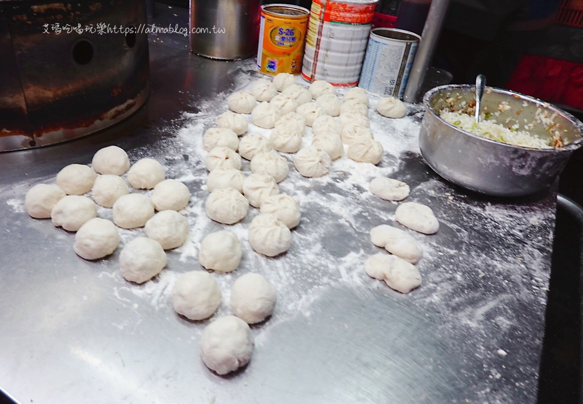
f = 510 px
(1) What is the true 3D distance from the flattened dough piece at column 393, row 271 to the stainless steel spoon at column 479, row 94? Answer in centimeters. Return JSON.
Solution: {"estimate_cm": 44.0}
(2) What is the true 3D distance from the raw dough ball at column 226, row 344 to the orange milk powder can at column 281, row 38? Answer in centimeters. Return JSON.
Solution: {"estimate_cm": 76.4}
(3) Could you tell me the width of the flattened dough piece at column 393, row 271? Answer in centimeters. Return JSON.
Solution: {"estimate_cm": 4.0}
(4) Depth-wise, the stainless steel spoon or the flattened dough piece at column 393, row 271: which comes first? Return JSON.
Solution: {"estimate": "flattened dough piece"}
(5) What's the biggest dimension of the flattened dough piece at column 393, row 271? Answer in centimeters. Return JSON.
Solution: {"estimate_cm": 8.3}
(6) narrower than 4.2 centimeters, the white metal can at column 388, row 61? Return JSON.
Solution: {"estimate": false}
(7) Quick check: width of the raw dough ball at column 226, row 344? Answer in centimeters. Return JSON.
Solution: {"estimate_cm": 6.3}
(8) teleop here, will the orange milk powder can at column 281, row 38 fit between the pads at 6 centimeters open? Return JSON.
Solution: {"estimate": false}
